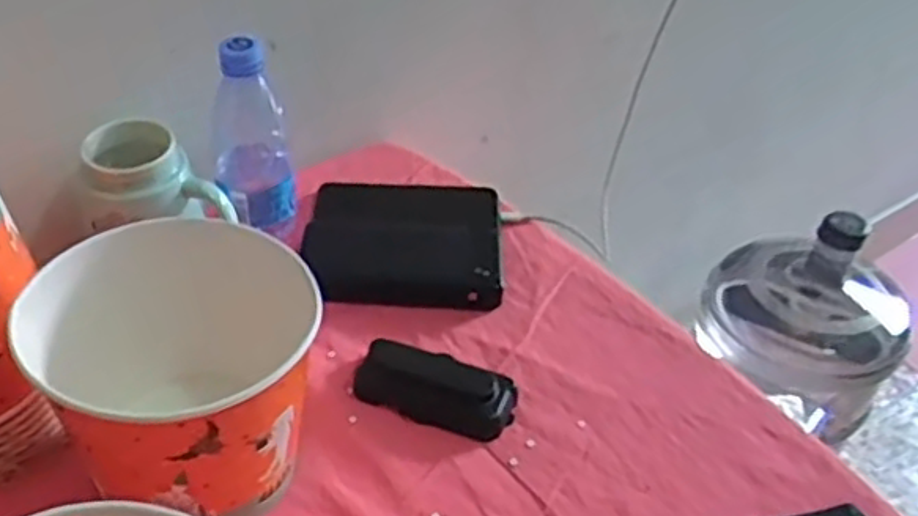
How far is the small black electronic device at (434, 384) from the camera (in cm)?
61.3
